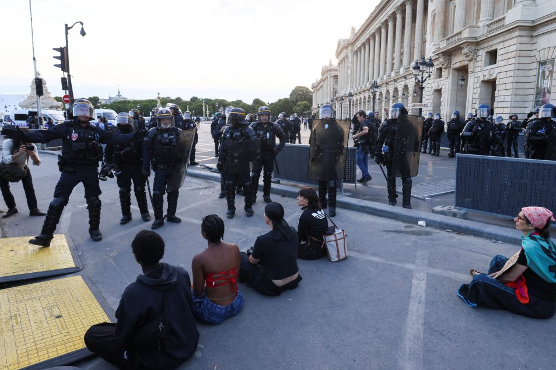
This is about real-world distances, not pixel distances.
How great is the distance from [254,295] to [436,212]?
411 centimetres

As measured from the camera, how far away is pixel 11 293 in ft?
12.0

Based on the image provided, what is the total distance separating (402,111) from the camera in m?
6.86

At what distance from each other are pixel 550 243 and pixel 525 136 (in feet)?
19.2

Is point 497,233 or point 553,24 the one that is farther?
point 553,24

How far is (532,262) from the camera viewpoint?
3.04 m

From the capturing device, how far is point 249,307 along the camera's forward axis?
11.5 ft

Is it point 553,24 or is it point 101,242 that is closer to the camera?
point 101,242

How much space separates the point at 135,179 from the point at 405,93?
45515mm

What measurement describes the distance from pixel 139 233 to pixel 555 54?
24031 mm

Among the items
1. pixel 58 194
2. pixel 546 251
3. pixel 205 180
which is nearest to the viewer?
pixel 546 251

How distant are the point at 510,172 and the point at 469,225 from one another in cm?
101

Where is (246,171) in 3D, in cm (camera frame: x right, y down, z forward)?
(-58, -26, 680)

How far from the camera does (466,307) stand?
342 cm

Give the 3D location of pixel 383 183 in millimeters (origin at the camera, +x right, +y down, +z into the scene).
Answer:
(2777, -46, 9703)

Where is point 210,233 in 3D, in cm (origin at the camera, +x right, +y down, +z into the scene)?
(-57, 42, 312)

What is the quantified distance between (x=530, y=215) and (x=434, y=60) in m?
33.2

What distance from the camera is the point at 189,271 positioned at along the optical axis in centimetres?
439

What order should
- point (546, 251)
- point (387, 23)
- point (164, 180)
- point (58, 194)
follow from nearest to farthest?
point (546, 251) → point (58, 194) → point (164, 180) → point (387, 23)

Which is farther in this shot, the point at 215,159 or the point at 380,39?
the point at 380,39

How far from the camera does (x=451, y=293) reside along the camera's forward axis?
146 inches

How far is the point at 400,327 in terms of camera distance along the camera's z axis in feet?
10.3

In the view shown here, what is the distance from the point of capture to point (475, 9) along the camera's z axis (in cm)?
2780
